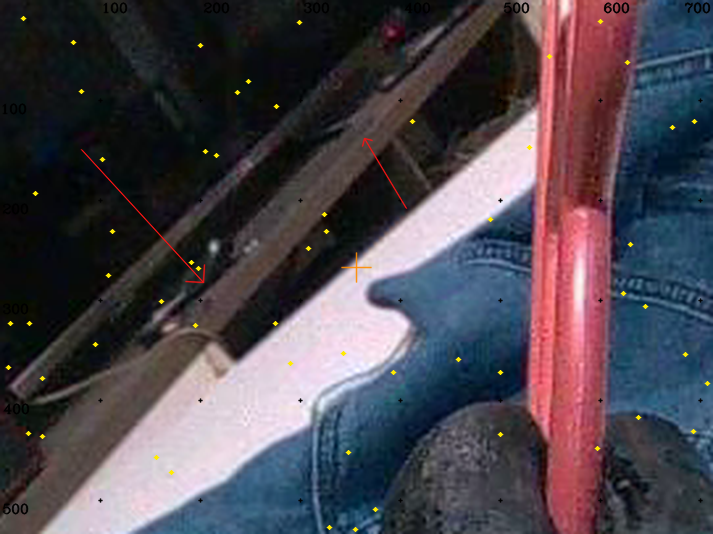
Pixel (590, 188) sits 8.5 cm from the camera.
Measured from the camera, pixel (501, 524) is 7.2 cm away.
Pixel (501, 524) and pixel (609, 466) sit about 1.2 cm from each other.
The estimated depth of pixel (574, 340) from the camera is 8.2 cm.
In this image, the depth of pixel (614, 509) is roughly 7.3 cm.
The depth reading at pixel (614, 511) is 7.3 cm.
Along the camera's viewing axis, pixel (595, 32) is 8.1 cm out.
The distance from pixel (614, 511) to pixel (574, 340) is 1.4 cm.
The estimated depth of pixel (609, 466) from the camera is 8.0 cm.
